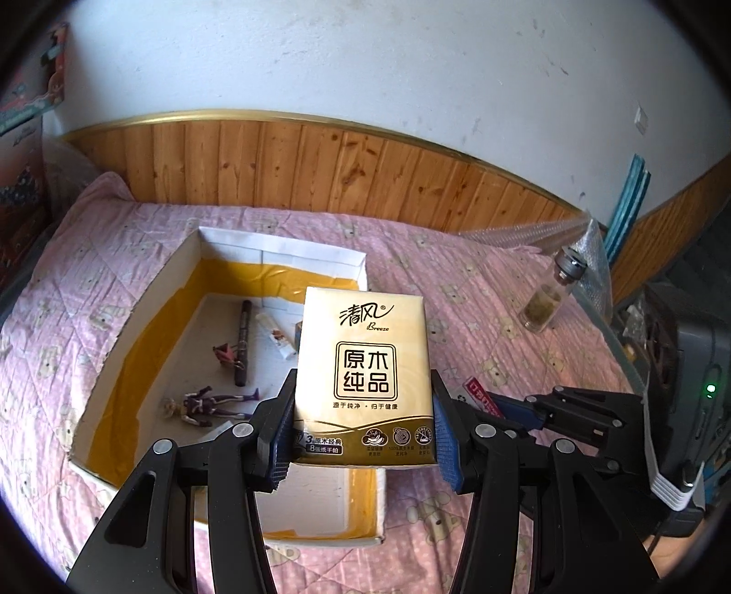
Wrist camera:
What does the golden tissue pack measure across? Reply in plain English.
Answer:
Just about 5.0 centimeters.
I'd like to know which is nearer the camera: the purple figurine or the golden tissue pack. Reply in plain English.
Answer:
The nearer one is the golden tissue pack.
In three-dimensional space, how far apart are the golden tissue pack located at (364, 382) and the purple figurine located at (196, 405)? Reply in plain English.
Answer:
About 24.6 centimeters, straight-line.
